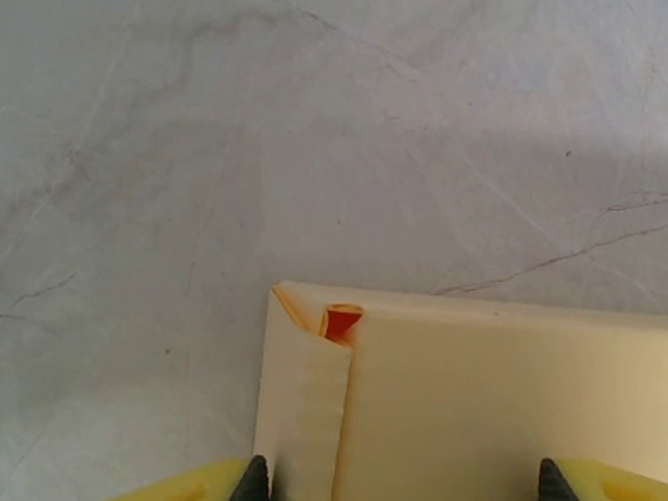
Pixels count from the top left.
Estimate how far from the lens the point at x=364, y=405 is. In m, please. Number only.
0.086
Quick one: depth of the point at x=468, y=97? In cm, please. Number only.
12.6
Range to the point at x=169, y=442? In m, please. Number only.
0.119
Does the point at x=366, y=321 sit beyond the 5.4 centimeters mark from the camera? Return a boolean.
true
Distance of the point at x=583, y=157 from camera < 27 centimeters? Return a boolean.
true
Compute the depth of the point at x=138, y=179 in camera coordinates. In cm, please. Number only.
11.4
